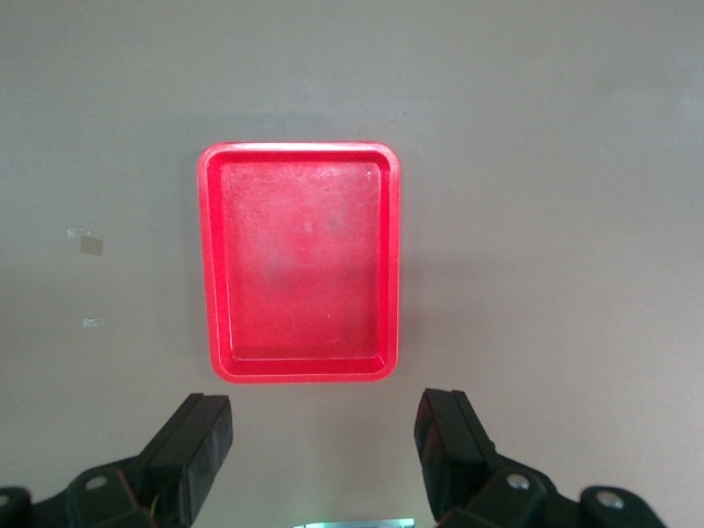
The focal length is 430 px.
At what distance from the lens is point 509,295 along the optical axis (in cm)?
62.1

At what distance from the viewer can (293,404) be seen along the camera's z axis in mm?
644

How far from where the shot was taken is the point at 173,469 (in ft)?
0.529

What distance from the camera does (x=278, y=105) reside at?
56.4cm

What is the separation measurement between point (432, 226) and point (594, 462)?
0.469 metres

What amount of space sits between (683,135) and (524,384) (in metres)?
0.416

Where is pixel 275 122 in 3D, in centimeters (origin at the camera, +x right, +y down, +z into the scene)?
(-10.6, -19.1, 56.8)

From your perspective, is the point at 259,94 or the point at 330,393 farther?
the point at 330,393

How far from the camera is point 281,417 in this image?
64.8 centimetres

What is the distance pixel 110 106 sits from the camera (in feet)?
1.834

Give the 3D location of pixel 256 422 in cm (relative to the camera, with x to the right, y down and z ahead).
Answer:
(-15.0, 24.0, 64.8)

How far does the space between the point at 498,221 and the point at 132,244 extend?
0.516 m

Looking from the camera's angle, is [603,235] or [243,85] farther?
[603,235]

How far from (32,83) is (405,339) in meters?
0.610

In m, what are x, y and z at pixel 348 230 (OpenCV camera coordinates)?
(-0.009, -0.049, 0.596)

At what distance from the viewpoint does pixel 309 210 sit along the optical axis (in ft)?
1.935

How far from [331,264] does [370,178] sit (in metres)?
0.131

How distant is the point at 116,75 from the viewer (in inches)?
21.74

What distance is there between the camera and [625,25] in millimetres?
555

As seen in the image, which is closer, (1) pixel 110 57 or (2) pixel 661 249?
(1) pixel 110 57

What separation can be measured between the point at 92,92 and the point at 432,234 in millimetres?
493
